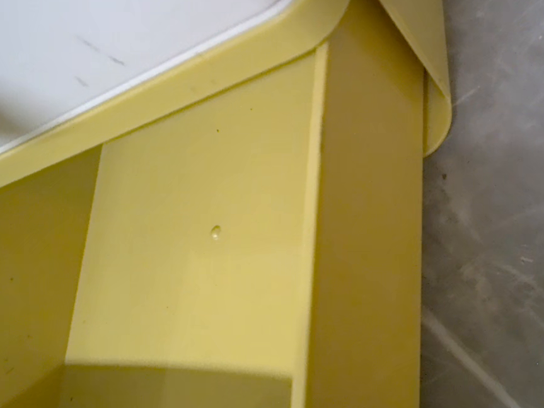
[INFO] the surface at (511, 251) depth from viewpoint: 12 centimeters.
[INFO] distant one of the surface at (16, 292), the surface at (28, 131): The surface at (16, 292).
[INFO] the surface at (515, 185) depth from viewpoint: 12 centimeters.
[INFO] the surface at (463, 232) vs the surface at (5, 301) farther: The surface at (5, 301).
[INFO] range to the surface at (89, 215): 27 centimeters.
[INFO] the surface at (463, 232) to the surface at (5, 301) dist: 22 centimeters.
